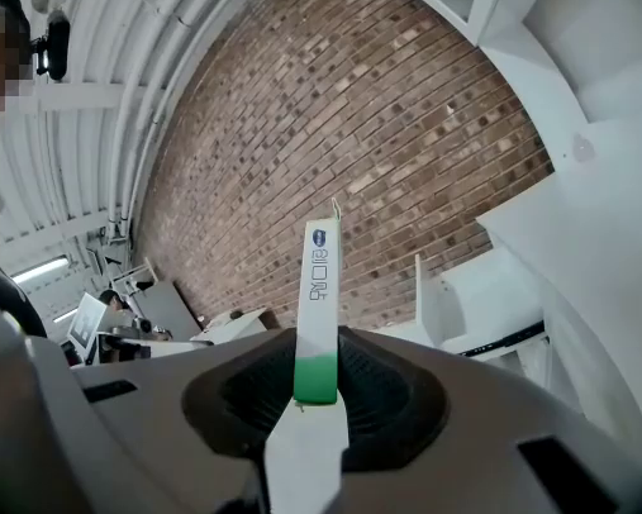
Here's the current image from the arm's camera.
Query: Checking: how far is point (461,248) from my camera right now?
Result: roughly 73 centimetres
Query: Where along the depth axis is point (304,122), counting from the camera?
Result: roughly 79 centimetres
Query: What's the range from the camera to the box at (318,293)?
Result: roughly 11 centimetres
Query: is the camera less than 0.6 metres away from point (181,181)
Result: no
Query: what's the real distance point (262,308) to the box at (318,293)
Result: roughly 145 centimetres
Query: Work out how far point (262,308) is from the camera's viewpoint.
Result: roughly 144 centimetres
